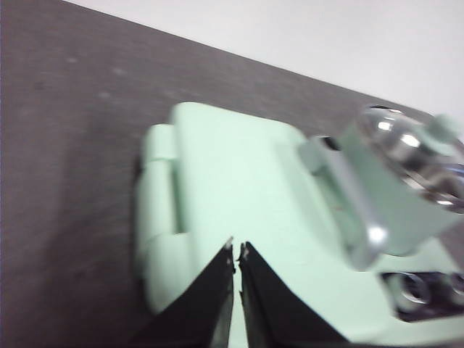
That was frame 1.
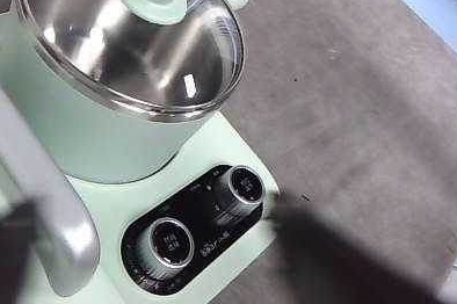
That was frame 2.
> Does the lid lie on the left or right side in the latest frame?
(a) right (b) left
b
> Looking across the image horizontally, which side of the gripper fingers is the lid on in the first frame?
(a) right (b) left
a
